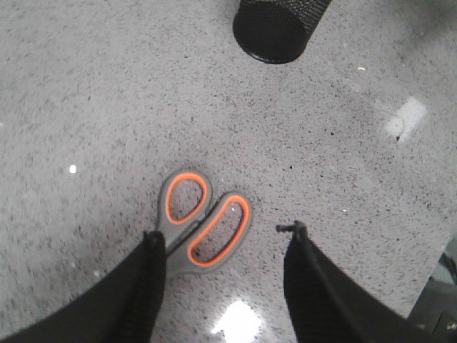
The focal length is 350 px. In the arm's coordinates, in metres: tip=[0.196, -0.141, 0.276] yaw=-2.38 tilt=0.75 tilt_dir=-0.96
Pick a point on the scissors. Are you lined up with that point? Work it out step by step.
Scissors: at (183, 232)
Going straight down, the gripper lands at: (189, 280)
Gap right in the image ≈ -0.008 m
Gap up in the image ≈ 0.034 m
Image right, in the arm's axes = (cos(yaw), sin(yaw)) = (cos(-2.38), sin(-2.38)) = (-0.724, -0.690)
Image up, in the arm's axes = (-sin(yaw), cos(yaw)) = (0.690, -0.724)
Move = gap right * image right + gap up * image up = -0.008 * (-0.724, -0.690) + 0.034 * (0.690, -0.724) = (0.029, -0.019) m
Goal = tip + move = (0.196, -0.141) + (0.029, -0.019) = (0.225, -0.160) m
Distance to move = sqrt(0.029^2 + (-0.019)^2) = 0.035 m
Lined up (within 0.02 m)? 0.035 >= 0.02, so no
